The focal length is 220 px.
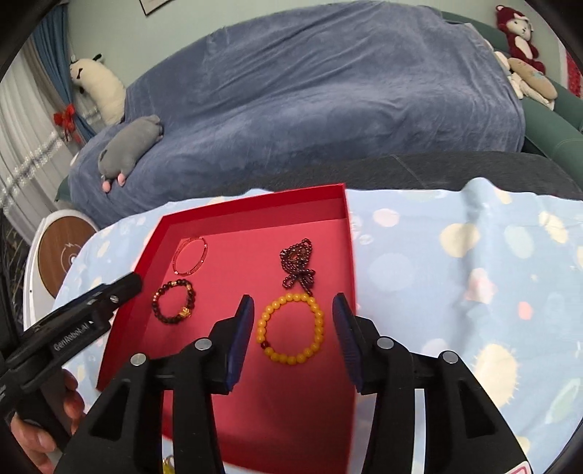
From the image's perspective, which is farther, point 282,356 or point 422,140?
point 422,140

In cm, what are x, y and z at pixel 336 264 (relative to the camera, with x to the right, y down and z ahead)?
(4.1, 1.7, 21.2)

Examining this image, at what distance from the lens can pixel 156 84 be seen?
0.93 m

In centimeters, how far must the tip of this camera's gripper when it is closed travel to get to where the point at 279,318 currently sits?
7.1

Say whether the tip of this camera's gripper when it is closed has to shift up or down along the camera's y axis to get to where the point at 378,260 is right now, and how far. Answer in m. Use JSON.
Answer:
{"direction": "up", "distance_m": 0.023}

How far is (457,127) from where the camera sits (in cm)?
55.8

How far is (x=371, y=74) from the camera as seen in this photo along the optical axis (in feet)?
2.36

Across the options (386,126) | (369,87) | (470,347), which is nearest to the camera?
(470,347)

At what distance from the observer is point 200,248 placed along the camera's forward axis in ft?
0.91

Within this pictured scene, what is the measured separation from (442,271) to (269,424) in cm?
19.8

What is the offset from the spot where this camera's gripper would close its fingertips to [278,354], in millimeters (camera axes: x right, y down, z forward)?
(-13, 51, 39)

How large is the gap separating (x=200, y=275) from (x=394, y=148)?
2.287ft

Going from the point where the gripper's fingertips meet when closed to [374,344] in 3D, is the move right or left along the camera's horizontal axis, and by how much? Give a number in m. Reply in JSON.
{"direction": "right", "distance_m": 0.030}

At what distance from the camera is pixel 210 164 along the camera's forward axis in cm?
72.5

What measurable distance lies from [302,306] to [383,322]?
71 millimetres

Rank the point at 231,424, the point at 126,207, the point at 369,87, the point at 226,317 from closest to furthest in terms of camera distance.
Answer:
the point at 231,424 < the point at 226,317 < the point at 369,87 < the point at 126,207

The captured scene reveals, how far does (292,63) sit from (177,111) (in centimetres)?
68.6

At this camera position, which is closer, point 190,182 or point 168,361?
point 168,361

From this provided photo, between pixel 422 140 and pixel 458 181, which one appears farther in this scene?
pixel 422 140

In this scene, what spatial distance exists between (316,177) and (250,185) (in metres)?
0.11

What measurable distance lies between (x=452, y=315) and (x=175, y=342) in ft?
0.87

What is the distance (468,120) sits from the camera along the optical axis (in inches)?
20.99

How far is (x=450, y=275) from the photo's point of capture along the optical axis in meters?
0.17

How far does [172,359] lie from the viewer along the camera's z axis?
0.237ft

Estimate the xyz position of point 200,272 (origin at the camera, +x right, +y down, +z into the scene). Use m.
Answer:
(-0.110, 0.032, 0.252)

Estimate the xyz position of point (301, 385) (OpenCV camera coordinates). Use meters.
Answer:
(0.007, 0.107, 0.151)

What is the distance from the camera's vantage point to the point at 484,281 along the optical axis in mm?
142
